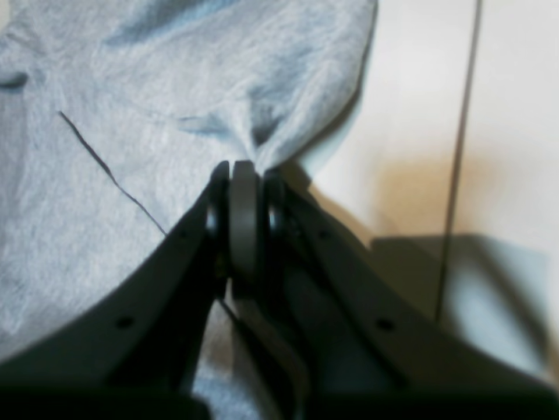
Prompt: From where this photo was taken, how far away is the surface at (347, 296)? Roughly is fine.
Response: Estimated at 6 centimeters.

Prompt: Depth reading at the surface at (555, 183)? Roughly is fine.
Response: 8 centimeters from the camera.

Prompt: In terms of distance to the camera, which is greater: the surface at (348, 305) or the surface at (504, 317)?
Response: The surface at (504, 317) is more distant.

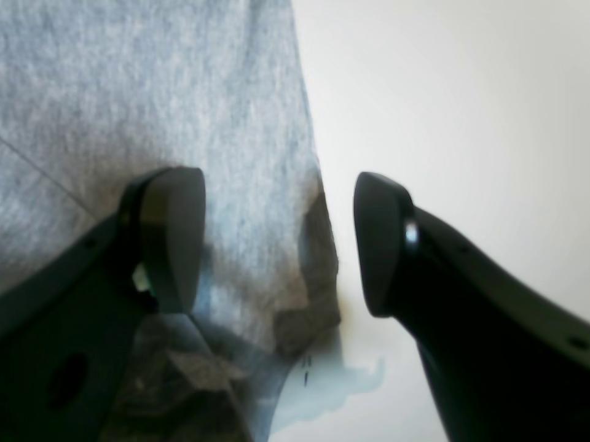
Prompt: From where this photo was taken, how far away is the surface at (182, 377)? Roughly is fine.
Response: Estimated at 13 centimeters.

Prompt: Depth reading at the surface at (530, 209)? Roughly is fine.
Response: 19 centimeters from the camera.

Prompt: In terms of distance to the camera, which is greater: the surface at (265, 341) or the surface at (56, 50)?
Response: The surface at (265, 341) is more distant.

